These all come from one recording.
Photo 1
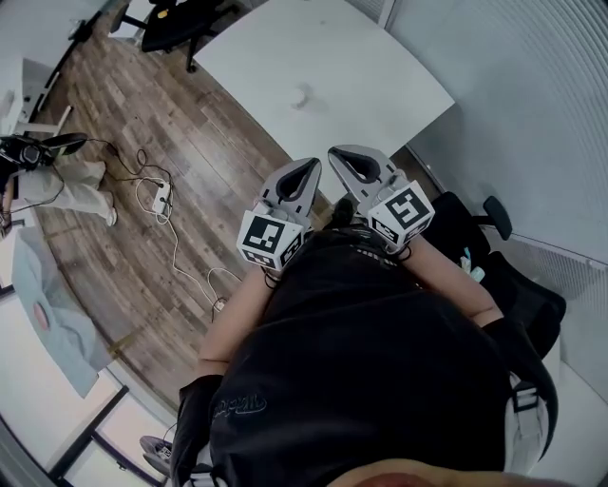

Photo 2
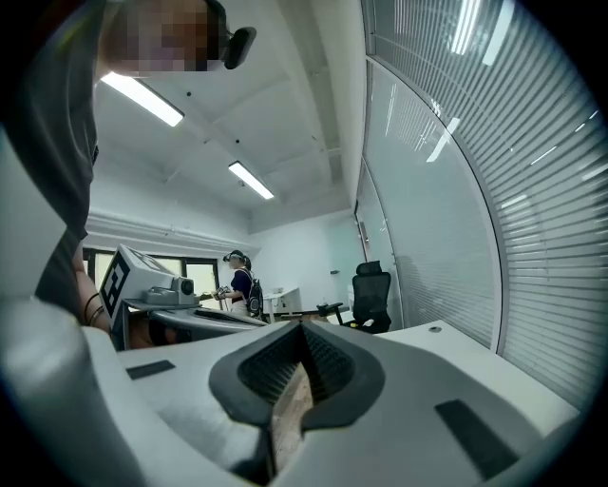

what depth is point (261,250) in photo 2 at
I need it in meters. 3.96
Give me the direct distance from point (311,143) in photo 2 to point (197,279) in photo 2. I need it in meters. 3.61
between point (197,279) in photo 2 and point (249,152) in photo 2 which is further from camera point (197,279) in photo 2
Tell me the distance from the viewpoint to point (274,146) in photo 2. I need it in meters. 2.26
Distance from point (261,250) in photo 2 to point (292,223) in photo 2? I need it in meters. 1.15
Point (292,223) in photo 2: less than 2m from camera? No.
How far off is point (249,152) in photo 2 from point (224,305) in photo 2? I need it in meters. 3.31
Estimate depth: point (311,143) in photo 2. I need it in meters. 2.37
